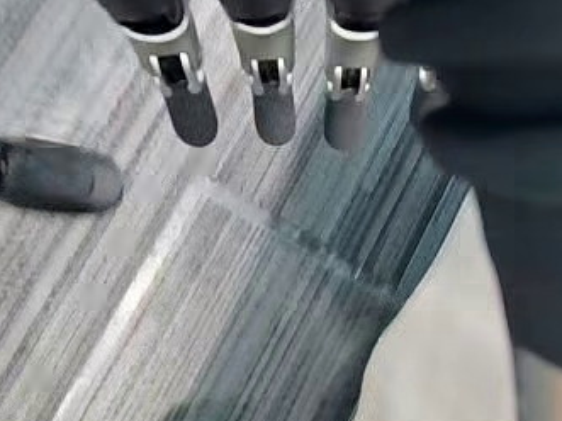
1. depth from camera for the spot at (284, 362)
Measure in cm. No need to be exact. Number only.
61
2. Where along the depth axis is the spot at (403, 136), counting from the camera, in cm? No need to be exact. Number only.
64
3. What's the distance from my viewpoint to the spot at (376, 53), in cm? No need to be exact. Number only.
14
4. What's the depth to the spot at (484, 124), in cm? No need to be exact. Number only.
6
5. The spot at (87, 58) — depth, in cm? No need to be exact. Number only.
52
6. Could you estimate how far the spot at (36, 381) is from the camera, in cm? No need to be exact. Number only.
54
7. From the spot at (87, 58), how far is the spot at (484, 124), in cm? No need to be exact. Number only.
53
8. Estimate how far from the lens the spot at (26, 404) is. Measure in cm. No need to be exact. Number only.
54
